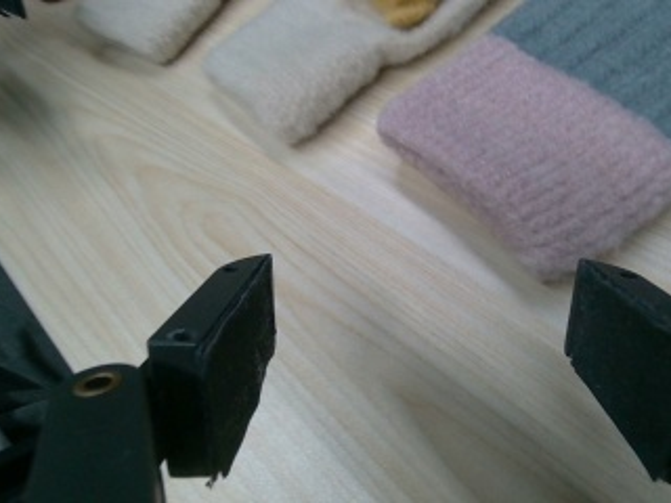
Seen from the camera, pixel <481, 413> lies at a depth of 4.5 in.
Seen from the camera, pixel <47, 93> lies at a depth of 10.7 in.
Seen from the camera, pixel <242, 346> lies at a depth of 3.1 in.
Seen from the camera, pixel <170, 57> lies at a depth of 9.4 in.
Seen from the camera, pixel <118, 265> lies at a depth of 7.3 in.
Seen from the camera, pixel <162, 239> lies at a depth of 7.2 in.
